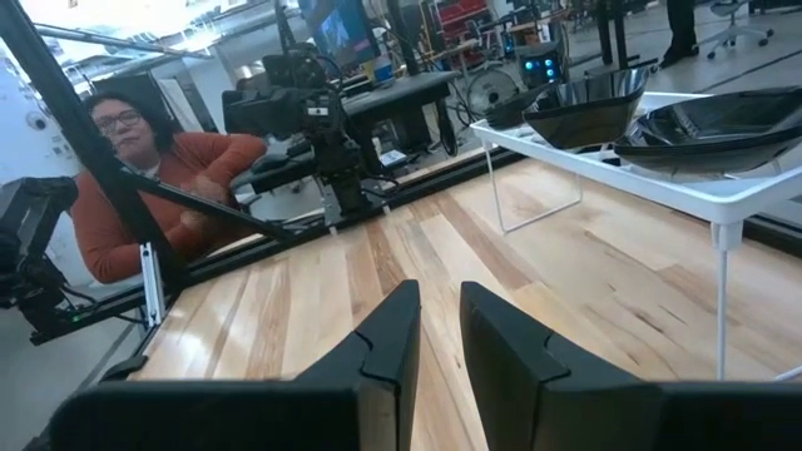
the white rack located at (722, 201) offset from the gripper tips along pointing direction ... 9.8 centimeters
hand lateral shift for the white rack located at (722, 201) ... Right 15.0 centimeters
